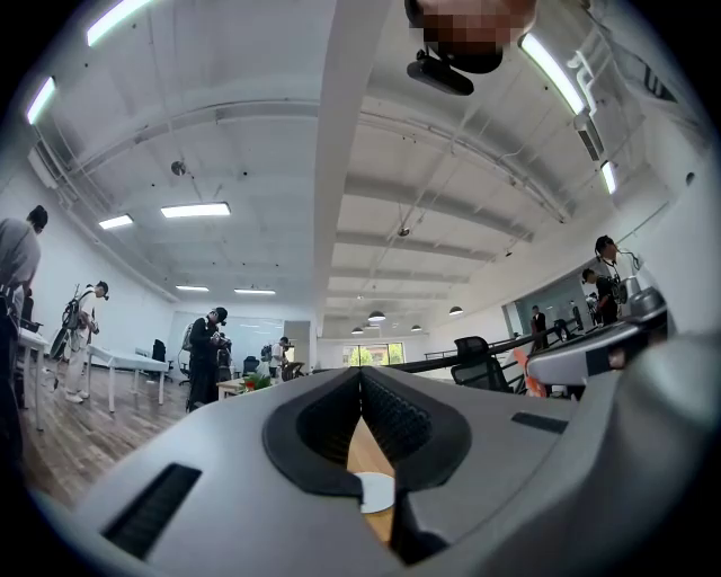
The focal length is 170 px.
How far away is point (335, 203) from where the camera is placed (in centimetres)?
120.8

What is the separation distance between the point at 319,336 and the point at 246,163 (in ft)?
17.526

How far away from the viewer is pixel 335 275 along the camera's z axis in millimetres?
5006

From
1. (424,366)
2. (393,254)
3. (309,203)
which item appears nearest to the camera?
(424,366)

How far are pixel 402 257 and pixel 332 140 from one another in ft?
13.724

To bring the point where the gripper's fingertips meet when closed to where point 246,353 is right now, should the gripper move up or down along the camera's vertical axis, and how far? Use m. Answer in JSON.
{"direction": "down", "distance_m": 2.055}

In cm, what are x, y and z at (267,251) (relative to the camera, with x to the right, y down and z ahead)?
(-236.2, -88.8, 402.4)

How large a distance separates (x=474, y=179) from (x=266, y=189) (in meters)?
3.649

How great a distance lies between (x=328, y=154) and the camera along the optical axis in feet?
2.809

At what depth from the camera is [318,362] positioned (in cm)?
539.5

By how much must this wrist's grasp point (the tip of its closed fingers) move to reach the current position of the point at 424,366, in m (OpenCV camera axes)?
(0.473, 0.547, 1.043)

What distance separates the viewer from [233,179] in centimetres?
214.3

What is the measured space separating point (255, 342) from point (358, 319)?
12.034ft

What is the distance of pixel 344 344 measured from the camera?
19.052ft

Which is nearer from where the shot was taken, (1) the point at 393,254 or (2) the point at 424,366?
(2) the point at 424,366

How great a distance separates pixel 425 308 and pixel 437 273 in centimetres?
180.4

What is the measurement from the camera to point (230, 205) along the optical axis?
102.13 inches

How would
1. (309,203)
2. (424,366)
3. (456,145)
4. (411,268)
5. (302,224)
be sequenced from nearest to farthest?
(424,366)
(456,145)
(309,203)
(302,224)
(411,268)

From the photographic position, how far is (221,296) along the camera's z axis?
193.11 inches

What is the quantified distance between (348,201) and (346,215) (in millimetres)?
371

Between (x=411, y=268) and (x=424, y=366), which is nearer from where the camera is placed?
(x=424, y=366)

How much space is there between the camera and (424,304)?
671.0 centimetres

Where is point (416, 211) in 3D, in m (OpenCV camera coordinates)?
(1.110, -1.470, 3.077)

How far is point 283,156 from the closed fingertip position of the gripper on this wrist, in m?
2.922

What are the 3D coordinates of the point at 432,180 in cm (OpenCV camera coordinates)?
(123.4, -179.8, 249.8)

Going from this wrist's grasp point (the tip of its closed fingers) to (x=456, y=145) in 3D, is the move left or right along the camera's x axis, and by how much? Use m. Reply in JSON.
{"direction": "right", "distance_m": 1.248}

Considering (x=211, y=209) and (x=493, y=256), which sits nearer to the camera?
(x=211, y=209)
